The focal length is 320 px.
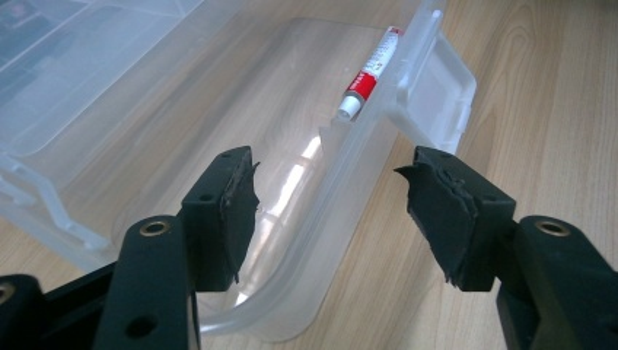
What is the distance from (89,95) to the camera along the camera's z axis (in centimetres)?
33.6

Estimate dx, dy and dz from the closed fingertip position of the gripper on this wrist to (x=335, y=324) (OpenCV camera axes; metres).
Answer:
(0.006, 0.081, 0.071)

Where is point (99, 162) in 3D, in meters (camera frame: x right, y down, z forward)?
(-0.187, -0.011, 0.282)

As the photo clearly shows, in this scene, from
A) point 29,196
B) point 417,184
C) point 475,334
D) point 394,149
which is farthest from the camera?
point 29,196

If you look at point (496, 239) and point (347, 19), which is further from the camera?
point (347, 19)

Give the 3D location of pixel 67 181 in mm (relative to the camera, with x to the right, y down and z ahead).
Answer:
(-212, 6, 276)

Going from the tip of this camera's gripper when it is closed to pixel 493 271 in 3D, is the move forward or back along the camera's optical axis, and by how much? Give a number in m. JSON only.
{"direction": "back", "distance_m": 0.034}

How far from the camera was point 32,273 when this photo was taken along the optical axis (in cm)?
23.3

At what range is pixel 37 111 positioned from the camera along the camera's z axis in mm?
325

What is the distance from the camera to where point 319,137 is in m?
0.260

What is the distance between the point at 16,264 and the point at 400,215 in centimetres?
28.9

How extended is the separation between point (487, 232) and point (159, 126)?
0.961 ft

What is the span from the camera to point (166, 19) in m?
0.395

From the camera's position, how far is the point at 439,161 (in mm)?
96

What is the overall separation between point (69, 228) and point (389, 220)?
0.818 ft

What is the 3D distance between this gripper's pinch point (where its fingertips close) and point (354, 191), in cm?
11.9

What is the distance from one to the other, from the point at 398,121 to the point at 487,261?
96 millimetres

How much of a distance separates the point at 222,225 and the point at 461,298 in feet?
0.535

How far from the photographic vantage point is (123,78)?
13.69 inches

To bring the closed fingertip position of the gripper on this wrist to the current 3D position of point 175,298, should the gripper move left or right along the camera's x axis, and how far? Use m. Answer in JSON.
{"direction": "left", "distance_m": 0.033}

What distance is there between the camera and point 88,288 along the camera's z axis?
6.6cm

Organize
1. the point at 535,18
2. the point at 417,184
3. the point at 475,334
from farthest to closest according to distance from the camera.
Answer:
1. the point at 535,18
2. the point at 475,334
3. the point at 417,184

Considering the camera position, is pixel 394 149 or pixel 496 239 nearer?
pixel 496 239

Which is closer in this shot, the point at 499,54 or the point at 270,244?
the point at 270,244

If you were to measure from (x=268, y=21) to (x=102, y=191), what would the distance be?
9.98 inches

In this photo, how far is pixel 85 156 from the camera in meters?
0.289

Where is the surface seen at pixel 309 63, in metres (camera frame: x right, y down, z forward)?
(0.002, -0.110, 0.314)
